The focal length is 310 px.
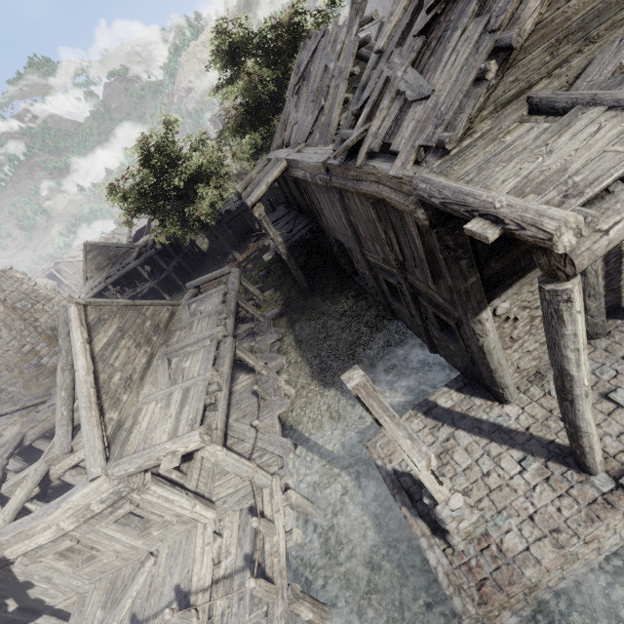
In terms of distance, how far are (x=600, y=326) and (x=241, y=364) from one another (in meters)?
12.2

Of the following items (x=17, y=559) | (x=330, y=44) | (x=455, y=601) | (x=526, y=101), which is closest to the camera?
(x=526, y=101)

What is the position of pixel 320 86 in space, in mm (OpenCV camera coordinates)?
(325, -8851, 12234)

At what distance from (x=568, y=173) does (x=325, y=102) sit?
10046mm

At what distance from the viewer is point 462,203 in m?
4.39

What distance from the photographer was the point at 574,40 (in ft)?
16.3

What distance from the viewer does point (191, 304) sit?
14.7m

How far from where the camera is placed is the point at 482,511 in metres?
6.32

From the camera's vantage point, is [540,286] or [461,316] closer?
[540,286]

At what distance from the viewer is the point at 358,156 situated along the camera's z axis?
6.95 metres

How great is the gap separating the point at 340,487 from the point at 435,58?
10852 millimetres

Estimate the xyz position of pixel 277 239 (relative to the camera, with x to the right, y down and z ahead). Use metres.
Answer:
(-1.59, -3.33, 14.29)

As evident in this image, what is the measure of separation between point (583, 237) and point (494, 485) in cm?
538

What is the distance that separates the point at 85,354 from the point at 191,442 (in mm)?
4271

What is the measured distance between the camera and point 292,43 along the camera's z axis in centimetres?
1900

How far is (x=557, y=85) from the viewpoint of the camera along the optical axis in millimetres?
5051

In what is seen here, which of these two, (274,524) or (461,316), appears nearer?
(461,316)

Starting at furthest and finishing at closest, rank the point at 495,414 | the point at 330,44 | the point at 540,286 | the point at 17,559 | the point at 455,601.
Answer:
the point at 330,44 > the point at 17,559 > the point at 495,414 > the point at 455,601 > the point at 540,286

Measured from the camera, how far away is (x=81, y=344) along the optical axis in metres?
8.88

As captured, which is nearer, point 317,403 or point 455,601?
point 455,601

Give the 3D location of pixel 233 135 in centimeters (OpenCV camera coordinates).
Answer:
(-578, -1304, 2298)

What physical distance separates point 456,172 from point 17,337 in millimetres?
27489

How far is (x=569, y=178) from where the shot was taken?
387 centimetres
